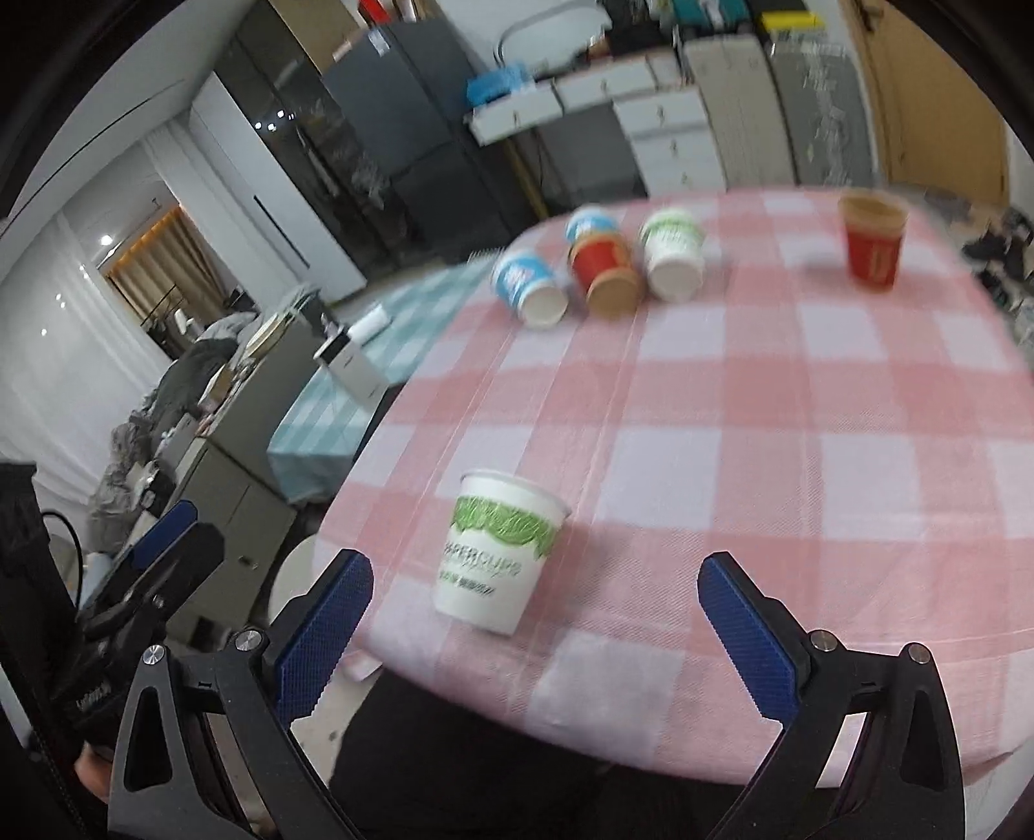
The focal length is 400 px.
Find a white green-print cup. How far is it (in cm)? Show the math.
Pixel: (504, 526)
Edge pixels: (468, 622), (522, 478)
Size in the image = √((522 - 468)² + (622 - 478)²) = 154 px
True size ≈ 8.5 cm
Distance from the camera = focal length × true size / size in the image = 400 × 8.5 / 154 = 22.1 cm
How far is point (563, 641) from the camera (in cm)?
21.7
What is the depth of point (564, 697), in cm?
19.4
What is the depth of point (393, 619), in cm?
27.6
